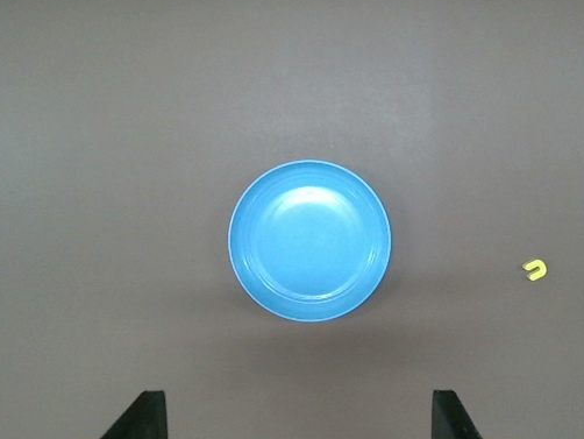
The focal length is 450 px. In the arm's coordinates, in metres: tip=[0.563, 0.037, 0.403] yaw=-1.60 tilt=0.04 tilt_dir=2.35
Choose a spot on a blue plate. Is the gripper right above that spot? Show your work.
Blue plate: pixel (308, 236)
Spot straight below the gripper: (330, 241)
Gap right in the picture ≈ -0.027 m
Gap up in the picture ≈ 0.007 m
Picture right, in the arm's axes = (cos(yaw), sin(yaw)) = (cos(-1.60), sin(-1.60)) = (-0.029, -1.000)
Picture up, in the arm's axes = (-sin(yaw), cos(yaw)) = (1.000, -0.029)
Move = gap right · picture right + gap up · picture up = -0.027 · (-0.029, -1.000) + 0.007 · (1.000, -0.029) = (0.008, 0.027) m
Goal = tip + move = (0.563, 0.037) + (0.008, 0.027) = (0.571, 0.064) m
Distance to move = √(0.008² + 0.027²) = 0.028 m
Lined up (within 0.02 m)? 0.028 ≥ 0.02, so no
